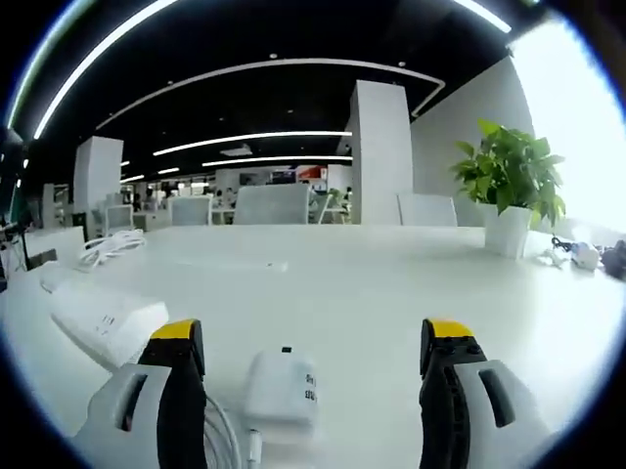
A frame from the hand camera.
Relative to the camera, the white charger at (284, 383) sits at a depth of 82mm.
The depth offset of the point at (232, 118) relative to the point at (340, 335) is 3142mm.
The image puts the point at (462, 101) at a depth of 1505mm.
The scene depth at the point at (384, 230) is 828mm.
The point at (407, 297) and the point at (190, 263) differ in depth, and the closer of them is the point at (407, 297).
